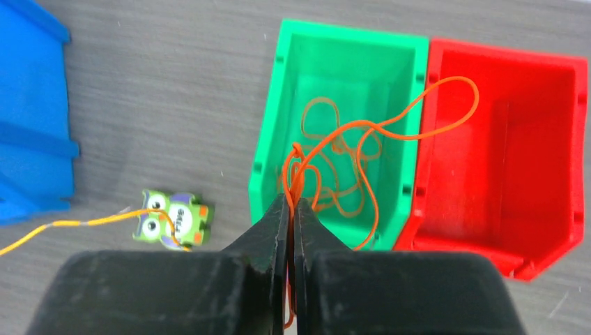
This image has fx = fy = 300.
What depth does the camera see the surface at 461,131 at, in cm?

Around 30.4 centimetres

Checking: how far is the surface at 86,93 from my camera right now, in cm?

Around 33.1 centimetres

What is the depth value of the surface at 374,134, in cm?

Around 30.4 centimetres

